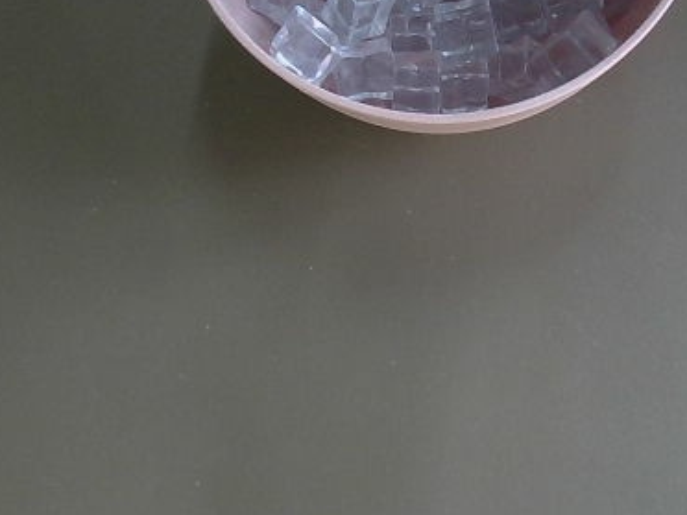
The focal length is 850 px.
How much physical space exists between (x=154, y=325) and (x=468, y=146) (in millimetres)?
167

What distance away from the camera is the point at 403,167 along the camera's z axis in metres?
0.400

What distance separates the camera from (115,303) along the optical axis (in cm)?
40.7

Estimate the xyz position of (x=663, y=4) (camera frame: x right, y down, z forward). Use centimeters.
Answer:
(11.6, -9.2, 30.1)

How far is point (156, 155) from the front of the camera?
416 mm

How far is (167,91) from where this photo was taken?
0.421 m

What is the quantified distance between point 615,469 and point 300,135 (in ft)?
0.690

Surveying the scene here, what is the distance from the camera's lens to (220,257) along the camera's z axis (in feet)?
1.325

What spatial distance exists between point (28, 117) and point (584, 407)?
11.62 inches

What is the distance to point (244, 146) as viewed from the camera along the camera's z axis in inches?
16.19

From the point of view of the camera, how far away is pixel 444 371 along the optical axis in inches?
15.03

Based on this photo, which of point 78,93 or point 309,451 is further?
point 78,93

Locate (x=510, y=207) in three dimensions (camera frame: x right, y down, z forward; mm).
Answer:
(77, -23, 390)

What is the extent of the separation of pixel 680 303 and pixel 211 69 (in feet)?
0.808

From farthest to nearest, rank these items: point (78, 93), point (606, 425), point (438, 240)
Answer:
point (78, 93), point (438, 240), point (606, 425)

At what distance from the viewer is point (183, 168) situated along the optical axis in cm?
41.3

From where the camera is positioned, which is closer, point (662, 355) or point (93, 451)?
point (662, 355)

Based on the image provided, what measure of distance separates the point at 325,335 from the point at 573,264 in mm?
117

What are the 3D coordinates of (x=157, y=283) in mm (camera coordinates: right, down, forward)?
(-85, 12, 406)

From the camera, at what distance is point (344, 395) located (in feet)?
1.267

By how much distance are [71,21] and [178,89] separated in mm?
65

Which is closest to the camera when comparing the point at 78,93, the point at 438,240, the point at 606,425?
the point at 606,425
